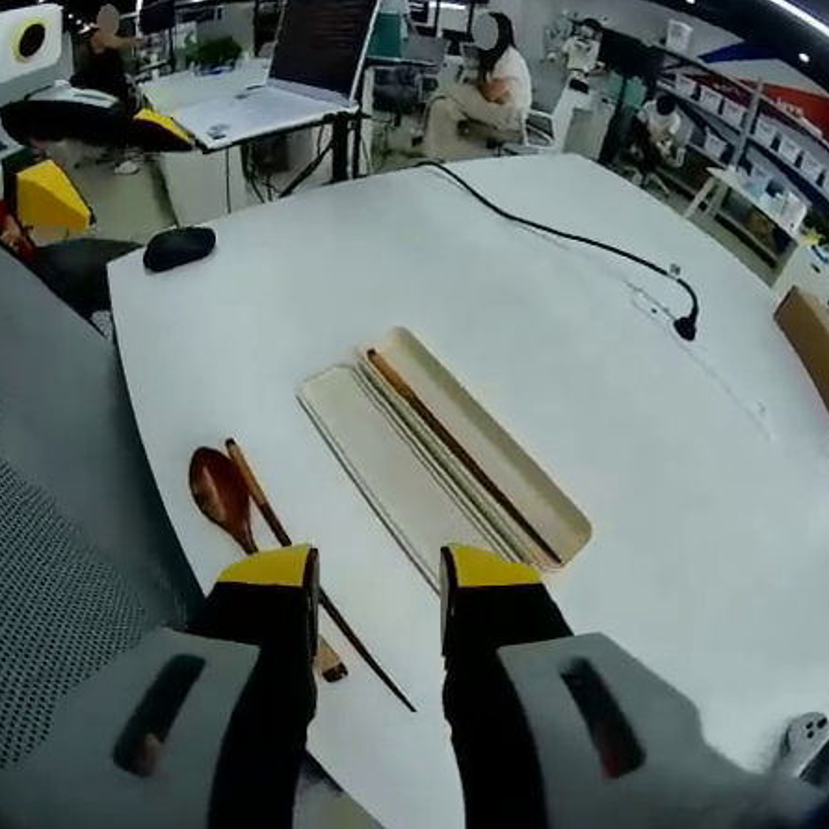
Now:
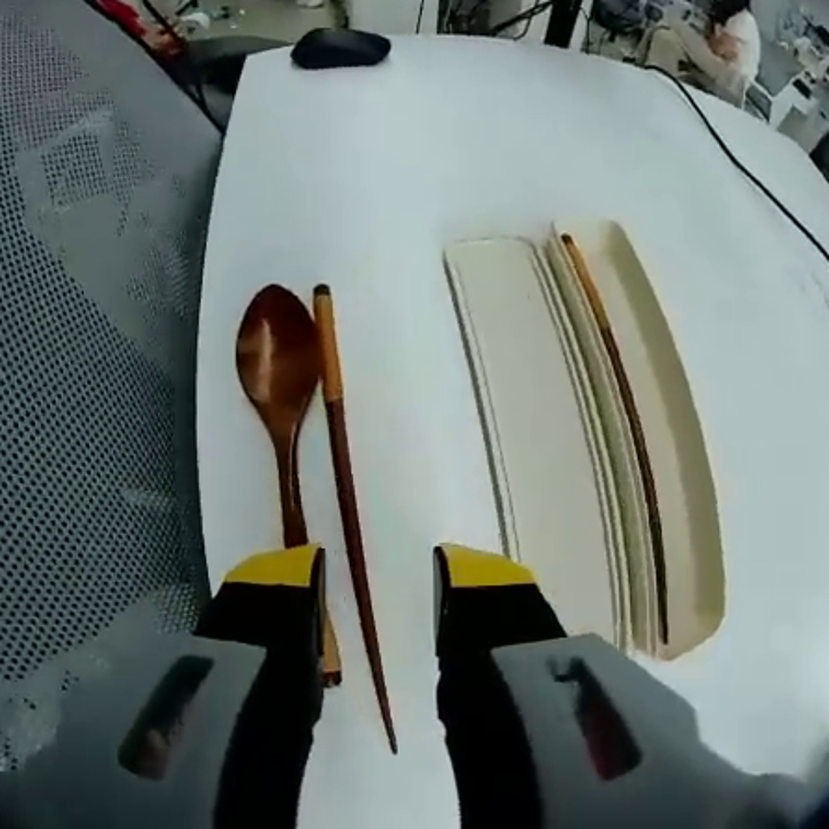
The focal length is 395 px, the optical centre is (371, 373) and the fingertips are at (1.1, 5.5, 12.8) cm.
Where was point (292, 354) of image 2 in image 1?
[229, 485]
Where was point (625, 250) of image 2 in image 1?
[412, 341]
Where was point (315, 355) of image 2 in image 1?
[241, 482]
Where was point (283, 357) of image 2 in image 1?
[224, 489]
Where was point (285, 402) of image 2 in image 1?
[235, 516]
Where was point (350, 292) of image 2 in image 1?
[248, 438]
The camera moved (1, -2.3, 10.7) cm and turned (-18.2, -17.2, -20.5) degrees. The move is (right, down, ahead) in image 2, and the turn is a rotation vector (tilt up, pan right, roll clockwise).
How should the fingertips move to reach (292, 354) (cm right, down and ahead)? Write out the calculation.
Same point in image 1: (229, 485)
Lens distortion: too large to triangulate
Depth by eye ≈ 17.4 cm
Right of the camera = (x - centre x) × depth / focal length = (292 - 371) × 17.4 / 395 = -3.5 cm
Down from the camera = (y - centre y) × depth / focal length = (354 - 373) × 17.4 / 395 = -0.8 cm
From the fingertips = (right, down, depth) - fingertips = (-3.5, -0.8, 17.4) - (1.1, 5.5, 12.8) = (-4.6, -6.3, 4.6) cm
Is that point where the fingertips would close? no
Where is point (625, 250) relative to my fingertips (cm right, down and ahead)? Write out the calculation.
Same point in image 1: (412, 341)
Lens distortion: too large to triangulate
Depth by eye ≈ 18.5 cm
Right of the camera ≈ 14.6 cm
Down from the camera ≈ -7.1 cm
From the fingertips = (right, down, depth) - fingertips = (14.6, -7.1, 18.5) - (1.1, 5.5, 12.8) = (13.5, -12.6, 5.7) cm
Is that point where the fingertips would close? no
